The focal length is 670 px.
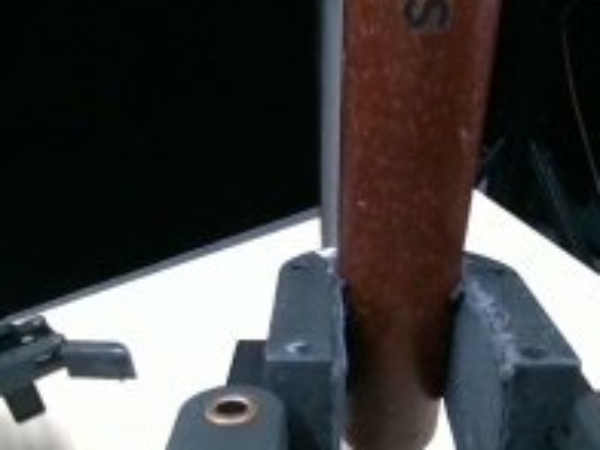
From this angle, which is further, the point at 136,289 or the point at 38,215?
the point at 38,215

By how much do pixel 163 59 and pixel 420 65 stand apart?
3.308 ft

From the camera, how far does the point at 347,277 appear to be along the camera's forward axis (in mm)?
93

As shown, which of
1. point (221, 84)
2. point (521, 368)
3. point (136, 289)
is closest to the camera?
point (521, 368)

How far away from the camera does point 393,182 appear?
8.3cm

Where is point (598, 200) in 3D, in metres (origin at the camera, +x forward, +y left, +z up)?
(1.481, -0.677, 0.055)

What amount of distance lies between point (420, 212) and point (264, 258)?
505mm

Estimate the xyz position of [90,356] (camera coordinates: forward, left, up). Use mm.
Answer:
(369, 116, -73)

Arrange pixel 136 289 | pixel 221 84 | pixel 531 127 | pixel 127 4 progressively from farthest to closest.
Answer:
pixel 531 127, pixel 221 84, pixel 127 4, pixel 136 289

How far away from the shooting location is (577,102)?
1.42 m

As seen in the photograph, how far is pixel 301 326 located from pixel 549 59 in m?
1.39

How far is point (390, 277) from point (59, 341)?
1.057 ft

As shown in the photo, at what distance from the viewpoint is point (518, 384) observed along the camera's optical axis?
0.07 metres

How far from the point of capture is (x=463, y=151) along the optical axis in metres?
0.08

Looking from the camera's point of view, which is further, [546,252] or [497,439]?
[546,252]

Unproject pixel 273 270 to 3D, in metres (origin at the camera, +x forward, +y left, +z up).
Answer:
(0.573, 0.022, -0.040)

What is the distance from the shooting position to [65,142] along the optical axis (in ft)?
3.33

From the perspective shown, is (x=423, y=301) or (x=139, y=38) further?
(x=139, y=38)

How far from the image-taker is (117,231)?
1147 millimetres

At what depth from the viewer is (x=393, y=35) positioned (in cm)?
7.5

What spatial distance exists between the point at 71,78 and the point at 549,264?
719mm

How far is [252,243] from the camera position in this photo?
606 millimetres

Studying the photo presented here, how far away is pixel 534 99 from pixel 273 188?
1.853 ft
